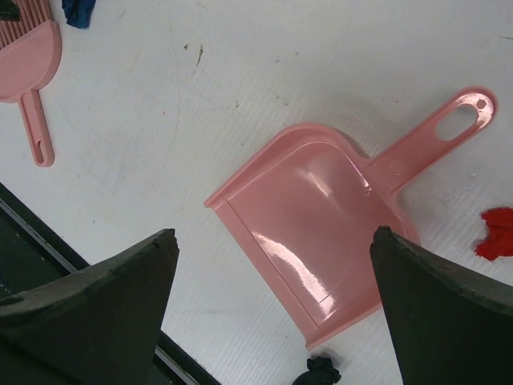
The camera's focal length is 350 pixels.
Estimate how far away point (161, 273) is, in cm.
12.8
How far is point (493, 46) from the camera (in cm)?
22.4
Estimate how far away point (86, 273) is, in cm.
9.3
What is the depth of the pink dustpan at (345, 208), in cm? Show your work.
Actual size ~ 20.2 cm
Opposite edges: (258, 271), (495, 102)
Size in pixels = sqrt((495 - 258)**2 + (271 - 102)**2) = 291 px
Distance from the camera = focal length * actual size / size in pixels = 350 * 20.2 / 291 = 24.3 cm
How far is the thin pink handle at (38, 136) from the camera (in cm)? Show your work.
Actual size ~ 8.2 cm
Opposite edges: (27, 92), (46, 166)
Size in pixels = sqrt((46 - 27)**2 + (166 - 92)**2) = 76 px
Distance from the camera = focal length * actual size / size in pixels = 350 * 8.2 / 76 = 37.8 cm
